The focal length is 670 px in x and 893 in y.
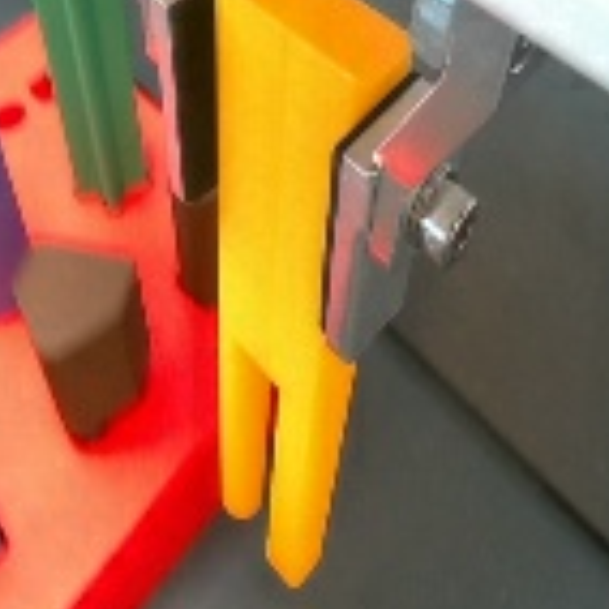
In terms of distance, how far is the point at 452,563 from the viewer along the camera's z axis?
0.292 metres

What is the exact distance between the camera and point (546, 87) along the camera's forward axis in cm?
30.6

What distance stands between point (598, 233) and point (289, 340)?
0.189 metres

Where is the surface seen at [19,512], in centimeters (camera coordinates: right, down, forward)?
(-10.7, 5.9, 24.0)

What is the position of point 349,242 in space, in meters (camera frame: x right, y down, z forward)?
(0.007, -0.008, 0.113)

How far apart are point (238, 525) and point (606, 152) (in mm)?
198

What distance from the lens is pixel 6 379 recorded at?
26.8 centimetres

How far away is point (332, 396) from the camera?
0.167m

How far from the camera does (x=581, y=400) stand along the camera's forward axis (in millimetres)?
298

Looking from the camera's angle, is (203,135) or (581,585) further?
(581,585)

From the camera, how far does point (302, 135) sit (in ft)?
0.413

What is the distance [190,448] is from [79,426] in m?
0.043

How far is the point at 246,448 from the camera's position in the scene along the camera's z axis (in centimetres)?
20.8

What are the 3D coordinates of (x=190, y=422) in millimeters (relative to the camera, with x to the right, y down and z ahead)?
(-45, 35, 262)

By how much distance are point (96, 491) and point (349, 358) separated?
0.149 meters

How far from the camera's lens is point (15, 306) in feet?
0.922

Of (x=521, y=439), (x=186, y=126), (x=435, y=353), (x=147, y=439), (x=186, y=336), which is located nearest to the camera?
(x=186, y=126)

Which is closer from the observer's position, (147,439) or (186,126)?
(186,126)

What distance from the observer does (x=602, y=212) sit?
29.5cm

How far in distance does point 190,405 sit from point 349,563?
8.8cm

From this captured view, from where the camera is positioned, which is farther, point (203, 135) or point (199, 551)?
point (199, 551)

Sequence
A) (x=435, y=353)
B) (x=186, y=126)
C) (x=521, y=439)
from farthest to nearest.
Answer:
1. (x=435, y=353)
2. (x=521, y=439)
3. (x=186, y=126)
